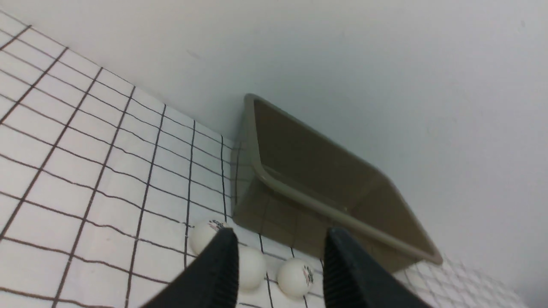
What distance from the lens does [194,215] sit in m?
0.416

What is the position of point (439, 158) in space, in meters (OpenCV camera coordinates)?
(0.280, -0.002, 0.666)

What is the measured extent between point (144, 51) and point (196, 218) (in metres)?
0.261

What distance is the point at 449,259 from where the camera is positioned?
0.797 meters

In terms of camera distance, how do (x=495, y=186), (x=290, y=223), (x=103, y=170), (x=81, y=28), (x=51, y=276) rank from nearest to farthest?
(x=51, y=276) → (x=103, y=170) → (x=290, y=223) → (x=81, y=28) → (x=495, y=186)

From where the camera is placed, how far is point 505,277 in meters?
0.860

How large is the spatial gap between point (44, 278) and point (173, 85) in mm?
349

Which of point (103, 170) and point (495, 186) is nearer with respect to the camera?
point (103, 170)

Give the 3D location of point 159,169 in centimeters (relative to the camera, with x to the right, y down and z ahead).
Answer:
(-13.3, 1.2, 44.1)

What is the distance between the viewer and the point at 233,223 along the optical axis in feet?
1.463

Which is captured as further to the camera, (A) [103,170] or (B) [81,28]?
(B) [81,28]

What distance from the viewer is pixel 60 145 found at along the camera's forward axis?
0.374m

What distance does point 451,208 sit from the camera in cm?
73.1

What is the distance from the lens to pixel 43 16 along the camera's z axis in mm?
499

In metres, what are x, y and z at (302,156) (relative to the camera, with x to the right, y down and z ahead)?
(0.042, -0.004, 0.613)

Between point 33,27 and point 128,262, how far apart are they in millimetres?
362

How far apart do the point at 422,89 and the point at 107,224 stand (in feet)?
1.574

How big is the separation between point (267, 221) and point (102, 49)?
326 millimetres

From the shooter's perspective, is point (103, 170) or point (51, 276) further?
point (103, 170)

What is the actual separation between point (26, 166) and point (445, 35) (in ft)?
1.757

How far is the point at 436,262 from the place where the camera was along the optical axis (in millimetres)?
485

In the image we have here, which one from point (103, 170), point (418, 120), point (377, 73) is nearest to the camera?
point (103, 170)

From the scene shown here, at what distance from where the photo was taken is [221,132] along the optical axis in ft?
1.996
